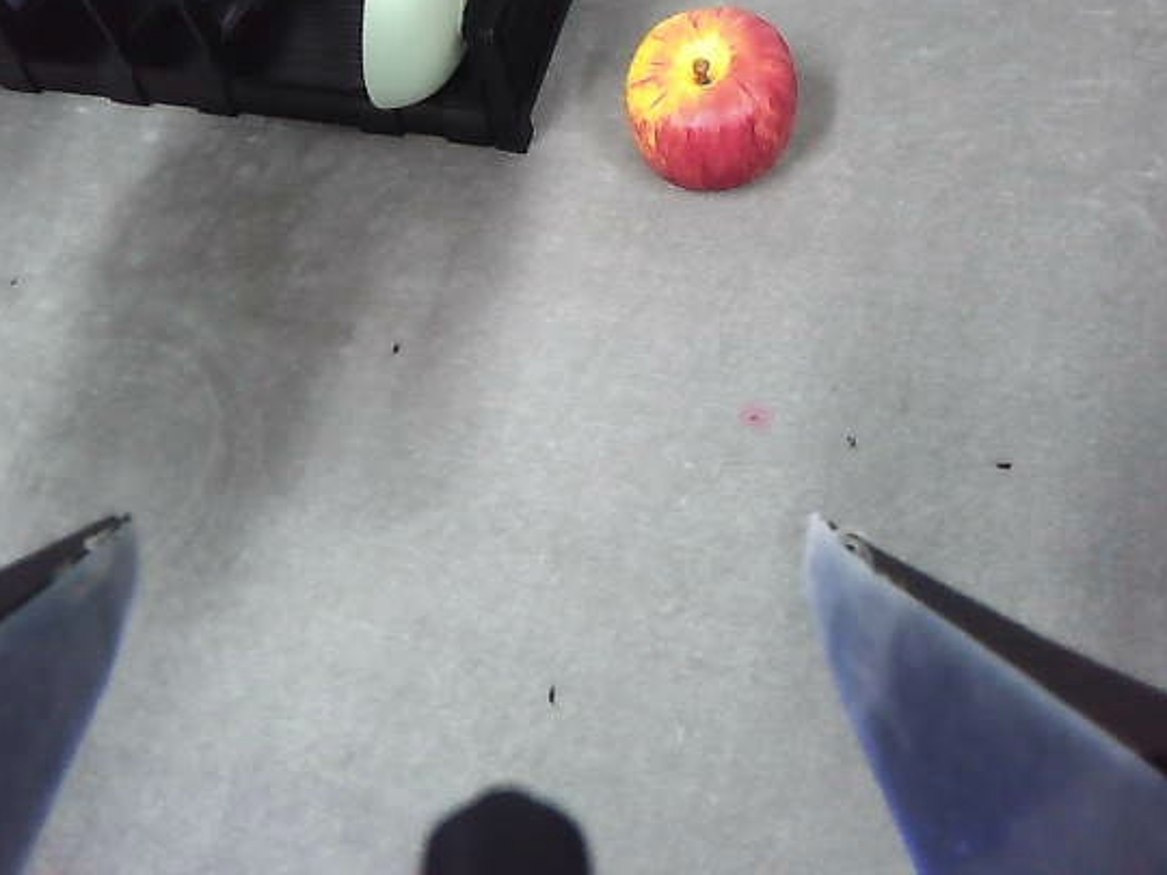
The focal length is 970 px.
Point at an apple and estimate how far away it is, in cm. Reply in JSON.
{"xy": [709, 76], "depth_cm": 39.4}
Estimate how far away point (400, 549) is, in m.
0.392
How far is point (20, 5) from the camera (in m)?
0.548
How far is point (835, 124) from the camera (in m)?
0.440
